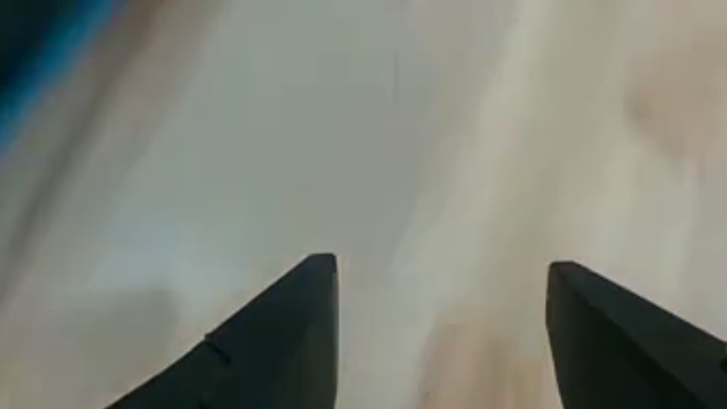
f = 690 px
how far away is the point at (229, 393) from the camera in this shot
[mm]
66 mm
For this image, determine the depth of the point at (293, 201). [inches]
6.8 in
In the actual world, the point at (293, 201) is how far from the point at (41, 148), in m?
0.058 m
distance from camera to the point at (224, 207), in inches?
6.5 in
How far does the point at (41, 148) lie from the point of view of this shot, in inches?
5.8 in
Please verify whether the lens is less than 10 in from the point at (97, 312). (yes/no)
yes
